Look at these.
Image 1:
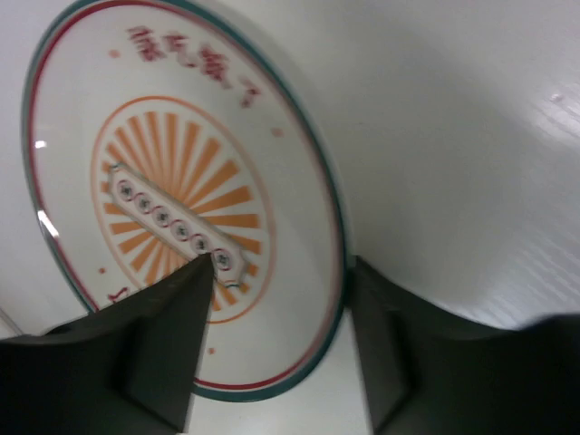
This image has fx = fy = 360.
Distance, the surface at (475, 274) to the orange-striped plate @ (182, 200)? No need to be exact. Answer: 14 centimetres
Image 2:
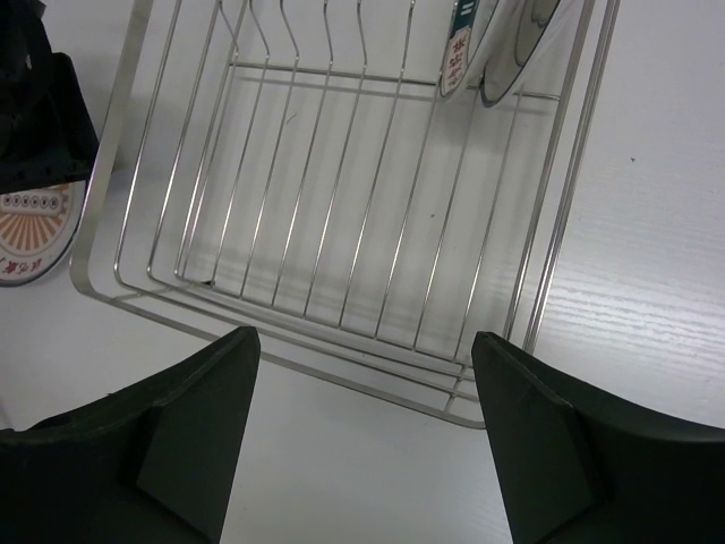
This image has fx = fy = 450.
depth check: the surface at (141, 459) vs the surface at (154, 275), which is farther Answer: the surface at (154, 275)
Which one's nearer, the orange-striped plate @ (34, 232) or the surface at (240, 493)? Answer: the surface at (240, 493)
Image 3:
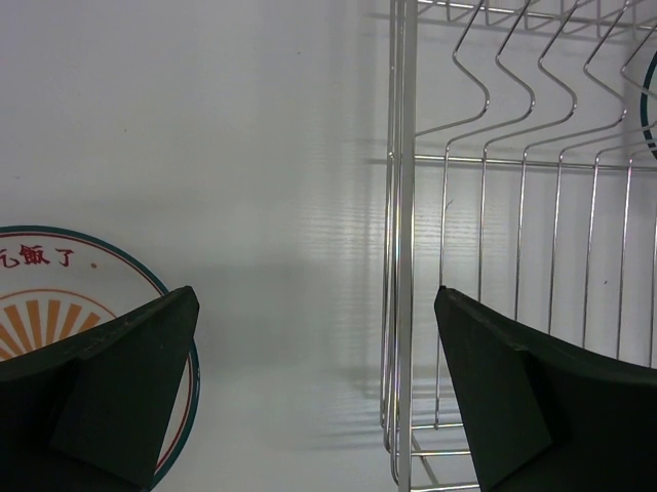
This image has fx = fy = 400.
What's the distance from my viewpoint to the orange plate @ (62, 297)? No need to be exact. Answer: 26 centimetres
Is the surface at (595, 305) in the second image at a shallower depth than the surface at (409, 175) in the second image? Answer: yes
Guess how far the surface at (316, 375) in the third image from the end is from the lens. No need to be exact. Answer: 18 centimetres
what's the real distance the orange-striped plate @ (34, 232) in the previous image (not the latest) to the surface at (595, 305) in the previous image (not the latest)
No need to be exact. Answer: 54 centimetres
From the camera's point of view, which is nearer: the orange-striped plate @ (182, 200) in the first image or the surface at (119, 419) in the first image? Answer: the surface at (119, 419) in the first image
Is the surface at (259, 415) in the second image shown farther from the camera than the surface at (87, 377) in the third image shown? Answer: yes
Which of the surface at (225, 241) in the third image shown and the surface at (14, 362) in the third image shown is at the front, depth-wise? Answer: the surface at (14, 362) in the third image shown
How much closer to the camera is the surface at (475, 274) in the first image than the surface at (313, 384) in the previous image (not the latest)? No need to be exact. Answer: 24 centimetres
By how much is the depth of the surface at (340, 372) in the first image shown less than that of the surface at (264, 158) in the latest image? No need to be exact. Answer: 11 centimetres
